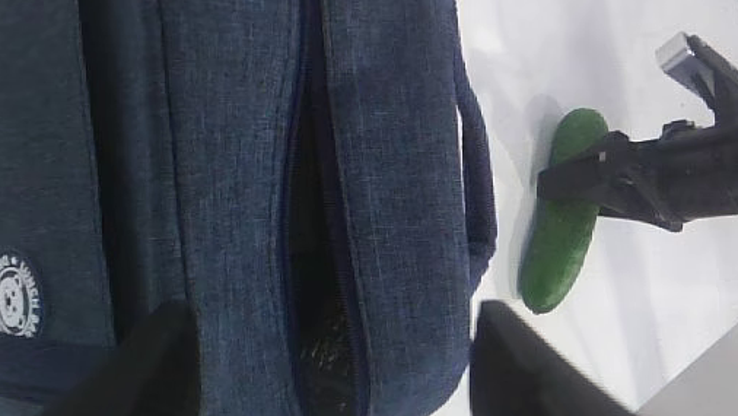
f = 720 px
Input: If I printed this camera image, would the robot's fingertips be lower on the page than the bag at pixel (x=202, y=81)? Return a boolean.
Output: True.
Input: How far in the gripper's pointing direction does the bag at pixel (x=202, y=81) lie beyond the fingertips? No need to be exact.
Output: 0.08 metres from the fingertips.
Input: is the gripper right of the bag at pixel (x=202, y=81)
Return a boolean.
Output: True
